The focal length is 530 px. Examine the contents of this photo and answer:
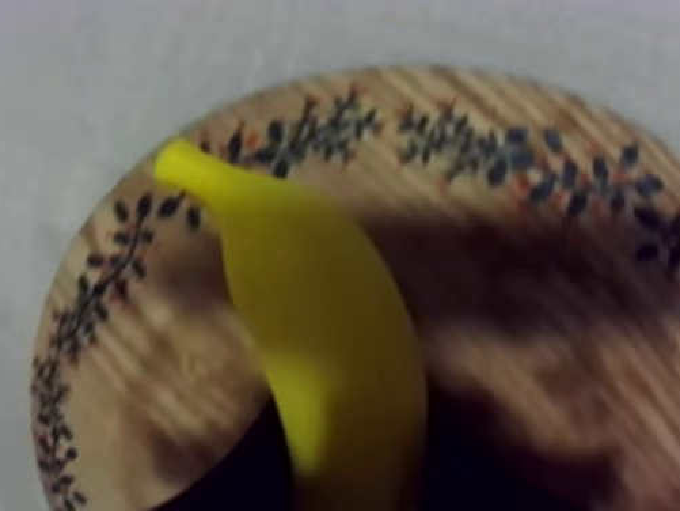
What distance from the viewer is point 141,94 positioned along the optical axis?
0.200m

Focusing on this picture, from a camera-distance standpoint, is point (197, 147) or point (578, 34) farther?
point (197, 147)

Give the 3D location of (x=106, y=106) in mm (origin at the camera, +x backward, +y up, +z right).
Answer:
(-205, 64, -101)

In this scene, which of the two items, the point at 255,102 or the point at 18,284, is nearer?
the point at 255,102

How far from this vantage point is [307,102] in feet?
0.561

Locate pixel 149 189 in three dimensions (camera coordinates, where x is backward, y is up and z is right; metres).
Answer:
(-0.188, 0.025, -0.072)

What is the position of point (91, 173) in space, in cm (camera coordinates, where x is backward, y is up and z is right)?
(-21.1, 3.6, -10.9)

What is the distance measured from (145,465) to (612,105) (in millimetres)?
234

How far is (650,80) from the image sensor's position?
0.478ft

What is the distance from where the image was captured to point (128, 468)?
211 millimetres

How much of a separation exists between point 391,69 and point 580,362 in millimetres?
115

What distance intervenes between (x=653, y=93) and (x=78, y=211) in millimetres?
235

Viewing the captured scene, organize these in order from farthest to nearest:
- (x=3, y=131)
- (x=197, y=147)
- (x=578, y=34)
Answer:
(x=3, y=131) > (x=197, y=147) > (x=578, y=34)

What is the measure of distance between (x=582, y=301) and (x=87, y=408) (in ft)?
0.678

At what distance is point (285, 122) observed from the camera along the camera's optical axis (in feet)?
0.571

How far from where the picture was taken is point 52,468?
218 mm

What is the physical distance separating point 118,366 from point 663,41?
0.243m

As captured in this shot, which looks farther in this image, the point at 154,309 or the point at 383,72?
the point at 154,309

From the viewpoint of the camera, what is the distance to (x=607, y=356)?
157 millimetres

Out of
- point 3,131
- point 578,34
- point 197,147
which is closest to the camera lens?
point 578,34

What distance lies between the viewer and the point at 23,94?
0.218 m

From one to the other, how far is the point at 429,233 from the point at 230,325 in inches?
3.15

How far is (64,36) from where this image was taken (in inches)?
8.21
